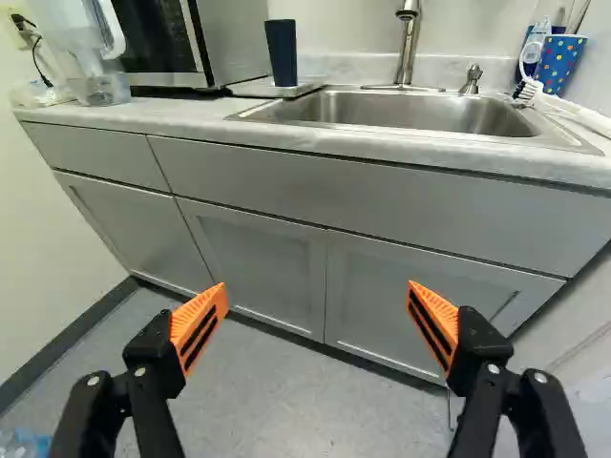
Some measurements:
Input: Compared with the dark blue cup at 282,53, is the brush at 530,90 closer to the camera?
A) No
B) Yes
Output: B
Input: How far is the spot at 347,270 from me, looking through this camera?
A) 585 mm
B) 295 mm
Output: A
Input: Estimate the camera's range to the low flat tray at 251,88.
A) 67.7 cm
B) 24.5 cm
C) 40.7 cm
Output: A
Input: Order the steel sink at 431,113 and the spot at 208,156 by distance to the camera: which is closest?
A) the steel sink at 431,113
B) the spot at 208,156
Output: B
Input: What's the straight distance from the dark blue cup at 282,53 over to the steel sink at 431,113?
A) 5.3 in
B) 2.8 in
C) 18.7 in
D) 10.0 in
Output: C
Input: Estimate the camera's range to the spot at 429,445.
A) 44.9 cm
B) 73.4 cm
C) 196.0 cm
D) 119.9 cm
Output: B
